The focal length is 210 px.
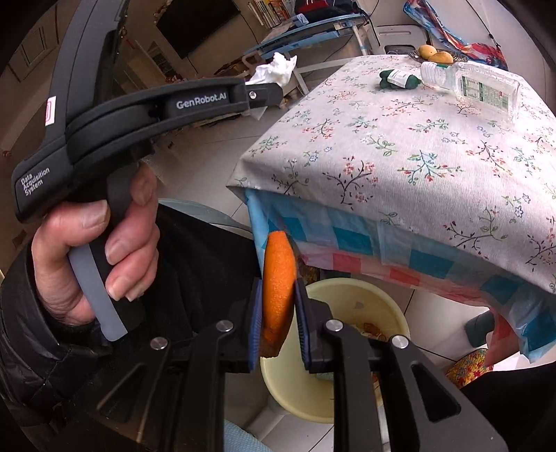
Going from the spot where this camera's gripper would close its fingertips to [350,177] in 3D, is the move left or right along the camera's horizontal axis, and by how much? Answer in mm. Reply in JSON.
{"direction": "right", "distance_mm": 63}

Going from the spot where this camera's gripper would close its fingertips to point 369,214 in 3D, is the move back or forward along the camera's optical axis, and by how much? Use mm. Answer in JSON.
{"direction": "forward", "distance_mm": 56}

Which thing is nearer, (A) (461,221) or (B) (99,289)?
(B) (99,289)

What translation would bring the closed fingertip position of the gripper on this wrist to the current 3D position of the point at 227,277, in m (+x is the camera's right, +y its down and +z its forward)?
(-0.074, 0.028, 0.171)

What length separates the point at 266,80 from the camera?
0.422ft

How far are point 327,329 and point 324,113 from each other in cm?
28.4

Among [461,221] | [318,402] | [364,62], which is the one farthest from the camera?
[364,62]

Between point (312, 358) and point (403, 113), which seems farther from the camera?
point (403, 113)

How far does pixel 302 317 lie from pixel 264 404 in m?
0.542

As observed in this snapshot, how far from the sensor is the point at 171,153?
2.498 metres

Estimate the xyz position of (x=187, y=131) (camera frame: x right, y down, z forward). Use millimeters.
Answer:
(-1372, -1557, 2790)

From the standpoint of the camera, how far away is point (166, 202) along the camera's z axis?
0.588 meters

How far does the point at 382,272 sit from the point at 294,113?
0.965 ft

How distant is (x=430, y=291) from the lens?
278 millimetres

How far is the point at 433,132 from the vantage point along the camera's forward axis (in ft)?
0.515

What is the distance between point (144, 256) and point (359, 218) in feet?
0.675

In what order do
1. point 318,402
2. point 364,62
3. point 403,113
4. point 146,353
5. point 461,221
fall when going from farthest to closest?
point 364,62 → point 318,402 → point 403,113 → point 461,221 → point 146,353

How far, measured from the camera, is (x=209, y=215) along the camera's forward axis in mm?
610

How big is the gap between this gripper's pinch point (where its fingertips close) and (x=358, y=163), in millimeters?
128

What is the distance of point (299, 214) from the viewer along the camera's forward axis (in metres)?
0.298

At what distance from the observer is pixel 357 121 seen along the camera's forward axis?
21.9 cm

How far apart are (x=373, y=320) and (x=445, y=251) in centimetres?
26.4

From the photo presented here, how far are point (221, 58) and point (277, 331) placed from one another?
2.501 m

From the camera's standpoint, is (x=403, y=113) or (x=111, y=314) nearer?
(x=111, y=314)

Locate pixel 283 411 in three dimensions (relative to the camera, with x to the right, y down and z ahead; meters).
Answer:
(0.014, 0.426, 0.379)

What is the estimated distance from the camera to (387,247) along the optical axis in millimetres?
232

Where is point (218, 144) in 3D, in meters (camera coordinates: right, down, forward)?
(-0.514, -0.769, 1.689)
